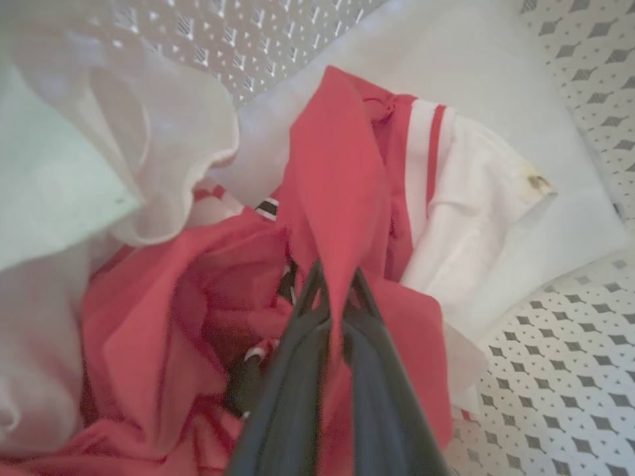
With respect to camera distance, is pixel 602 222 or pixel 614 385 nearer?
pixel 614 385

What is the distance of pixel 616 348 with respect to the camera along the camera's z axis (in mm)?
141

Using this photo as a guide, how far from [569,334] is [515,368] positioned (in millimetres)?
35

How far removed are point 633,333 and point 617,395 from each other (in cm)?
3.2

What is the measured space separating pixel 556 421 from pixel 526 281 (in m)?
0.079

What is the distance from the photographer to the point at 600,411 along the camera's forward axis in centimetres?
13.0

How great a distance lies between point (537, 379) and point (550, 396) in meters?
0.012

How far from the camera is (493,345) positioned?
0.197 m

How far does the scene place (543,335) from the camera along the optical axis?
175mm

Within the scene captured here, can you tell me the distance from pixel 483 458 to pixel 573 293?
0.105 metres

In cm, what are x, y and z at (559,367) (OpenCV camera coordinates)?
(12.6, 6.8, 15.7)

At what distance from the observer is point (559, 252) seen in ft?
0.596

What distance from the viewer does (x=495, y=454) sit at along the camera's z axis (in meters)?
0.154

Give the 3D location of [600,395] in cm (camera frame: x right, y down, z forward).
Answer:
(12.9, 7.3, 13.4)

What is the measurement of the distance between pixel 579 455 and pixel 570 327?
0.214ft

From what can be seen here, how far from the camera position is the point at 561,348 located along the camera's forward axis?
6.42 inches

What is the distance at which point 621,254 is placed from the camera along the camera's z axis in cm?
15.6

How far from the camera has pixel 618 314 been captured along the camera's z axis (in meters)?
0.149

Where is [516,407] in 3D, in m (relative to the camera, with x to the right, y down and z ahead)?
(0.105, 0.090, 0.161)
